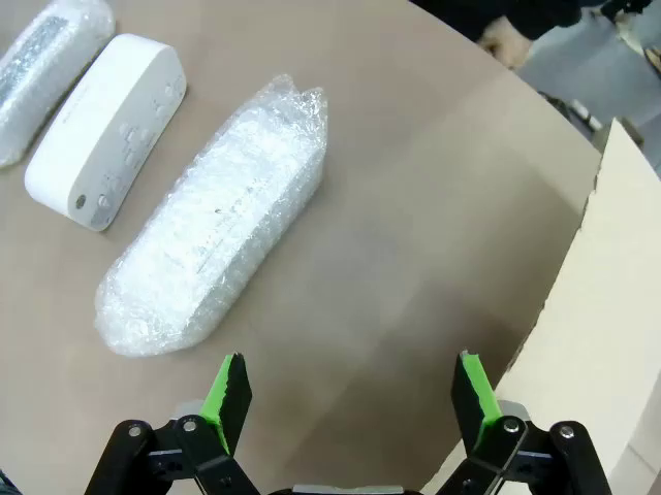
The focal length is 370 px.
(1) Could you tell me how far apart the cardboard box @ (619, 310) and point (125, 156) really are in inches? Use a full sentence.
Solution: A string stretched from the cardboard box @ (619, 310) to point (125, 156) would measure 12.3 inches.
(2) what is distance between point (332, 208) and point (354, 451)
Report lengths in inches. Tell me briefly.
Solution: Straight-line distance, point (332, 208) to point (354, 451): 6.8 inches.
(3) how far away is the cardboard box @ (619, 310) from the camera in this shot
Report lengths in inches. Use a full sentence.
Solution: The photo places the cardboard box @ (619, 310) at a depth of 5.9 inches.
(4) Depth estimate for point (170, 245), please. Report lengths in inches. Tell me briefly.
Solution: The depth at point (170, 245) is 6.8 inches.
